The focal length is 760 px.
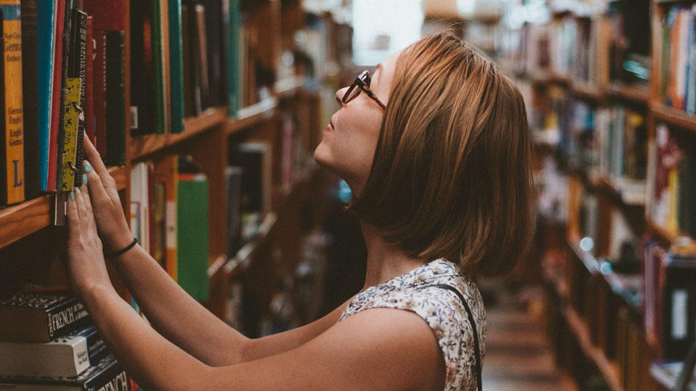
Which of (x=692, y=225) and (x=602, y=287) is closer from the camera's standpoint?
(x=692, y=225)

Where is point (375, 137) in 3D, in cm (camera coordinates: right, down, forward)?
(4, -9, 112)

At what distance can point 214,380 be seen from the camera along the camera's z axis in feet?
3.02

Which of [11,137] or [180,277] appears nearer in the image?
[11,137]

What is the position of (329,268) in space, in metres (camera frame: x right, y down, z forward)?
(-0.11, 0.44, 4.53)

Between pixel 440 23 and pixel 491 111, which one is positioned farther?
pixel 440 23

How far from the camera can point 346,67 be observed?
677 centimetres

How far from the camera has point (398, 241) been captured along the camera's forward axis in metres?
1.13

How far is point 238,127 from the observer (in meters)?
2.29

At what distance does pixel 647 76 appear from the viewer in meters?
2.83

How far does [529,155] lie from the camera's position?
3.77 ft

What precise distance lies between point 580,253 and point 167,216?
9.51 feet

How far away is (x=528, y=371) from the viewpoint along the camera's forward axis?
4.45 metres

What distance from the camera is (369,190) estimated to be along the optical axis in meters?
1.11

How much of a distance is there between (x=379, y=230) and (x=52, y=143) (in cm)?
50

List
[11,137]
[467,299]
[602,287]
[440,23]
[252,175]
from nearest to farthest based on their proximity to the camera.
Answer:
[11,137] → [467,299] → [440,23] → [252,175] → [602,287]

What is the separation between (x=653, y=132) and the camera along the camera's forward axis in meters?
2.62

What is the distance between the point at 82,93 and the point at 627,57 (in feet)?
8.58

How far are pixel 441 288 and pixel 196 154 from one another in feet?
3.82

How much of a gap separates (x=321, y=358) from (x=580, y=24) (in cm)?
363

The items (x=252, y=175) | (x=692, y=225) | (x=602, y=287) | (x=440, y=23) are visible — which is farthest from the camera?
(x=602, y=287)

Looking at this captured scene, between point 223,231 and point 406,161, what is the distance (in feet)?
3.54

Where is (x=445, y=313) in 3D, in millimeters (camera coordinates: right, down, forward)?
(125, 151, 976)
